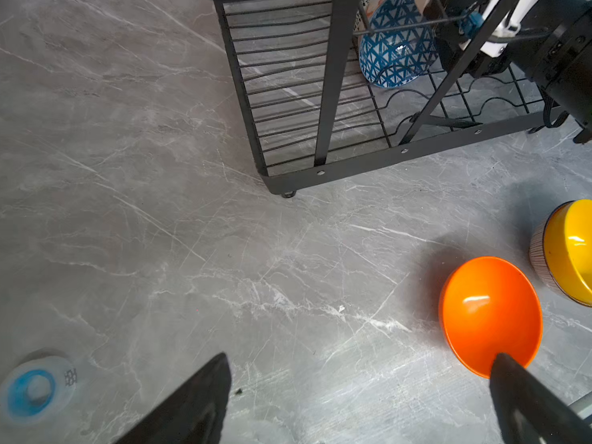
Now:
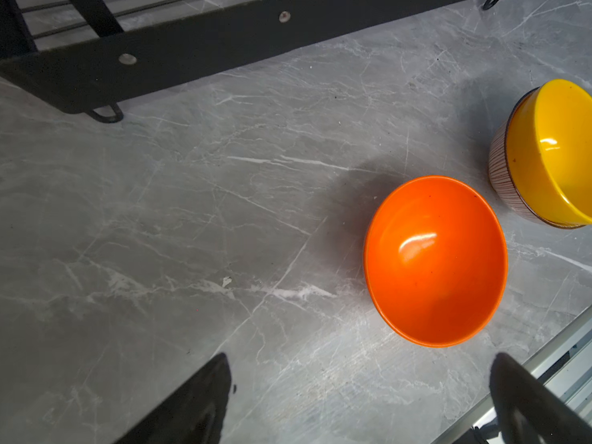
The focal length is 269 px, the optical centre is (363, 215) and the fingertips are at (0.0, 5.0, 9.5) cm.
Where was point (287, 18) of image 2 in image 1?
[405, 151]
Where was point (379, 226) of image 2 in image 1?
[451, 286]
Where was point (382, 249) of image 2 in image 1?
[450, 302]
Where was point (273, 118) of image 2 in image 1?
[379, 202]
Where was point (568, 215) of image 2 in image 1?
[589, 298]
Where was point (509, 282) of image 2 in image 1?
[543, 343]
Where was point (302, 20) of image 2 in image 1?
[413, 151]
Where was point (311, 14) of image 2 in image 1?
[419, 148]
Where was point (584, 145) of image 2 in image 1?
out of view
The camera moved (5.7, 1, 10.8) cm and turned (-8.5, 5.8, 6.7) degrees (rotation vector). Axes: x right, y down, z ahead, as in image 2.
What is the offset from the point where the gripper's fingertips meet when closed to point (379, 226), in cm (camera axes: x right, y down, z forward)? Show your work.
In image 1: (451, 286)
Lens distortion: small
With the camera's turn undone = (451, 286) rotated by (8.5, -5.8, -6.7) degrees = (425, 235)
Shift in x = 425 - 379 = 46 px
Pixels from centre = 425 - 363 = 62 px
Depth = (focal length * move right - pixels from centre * move ahead) / shift = (269 * 5.7 - 62 * 10.8) / 46 = (1533.3 - 669.6) / 46 = 863.7 / 46 = 18.8 cm
Right of the camera = (x - centre x) * depth / focal length = (379 - 363) * 18.8 / 269 = 1.1 cm
Down from the camera = (y - centre y) * depth / focal length = (226 - 215) * 18.8 / 269 = 0.8 cm
From the fingertips = (right, down, depth) - fingertips = (1.1, 0.8, 18.8) - (0.0, 5.0, 9.5) = (1.1, -4.2, 9.3) cm
Would the fingertips close on that exact spot? no
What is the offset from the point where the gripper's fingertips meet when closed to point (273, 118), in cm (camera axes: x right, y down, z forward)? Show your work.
In image 1: (379, 202)
Lens distortion: small
With the camera's turn undone = (379, 202) rotated by (8.5, -5.8, -6.7) degrees = (348, 161)
Shift in x = 348 - 273 = 75 px
Pixels from centre = 348 - 363 = -15 px
Depth = (focal length * move right - pixels from centre * move ahead) / shift = (269 * 5.7 - (-15) * 10.8) / 75 = (1533.3 - (-162)) / 75 = 1695.3 / 75 = 22.6 cm
Right of the camera ≈ -7.6 cm
Down from the camera ≈ -7.6 cm
From the fingertips = (right, down, depth) - fingertips = (-7.6, -7.6, 22.6) - (0.0, 5.0, 9.5) = (-7.6, -12.6, 13.1) cm
Would the fingertips close on that exact spot? no
